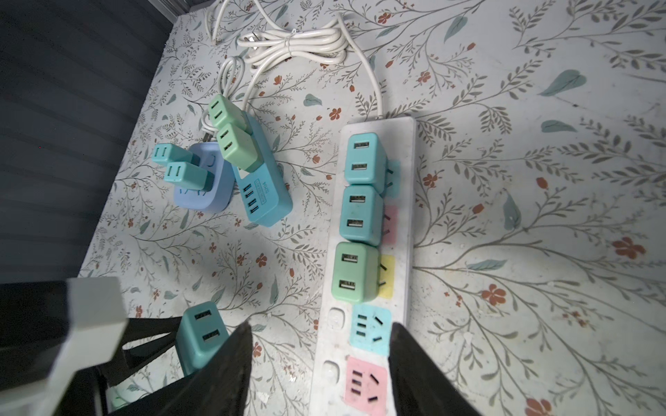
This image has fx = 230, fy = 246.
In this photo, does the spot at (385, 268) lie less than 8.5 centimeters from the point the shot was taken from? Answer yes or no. no
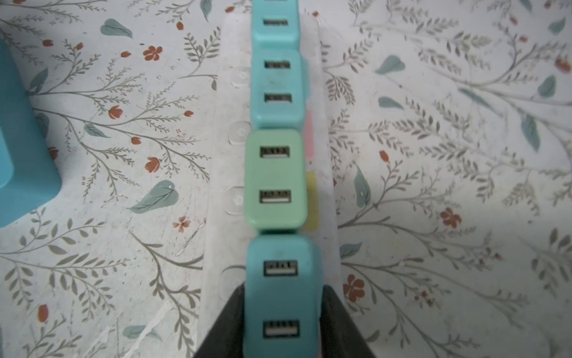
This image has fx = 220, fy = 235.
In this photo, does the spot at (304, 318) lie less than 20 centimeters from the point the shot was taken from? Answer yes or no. yes
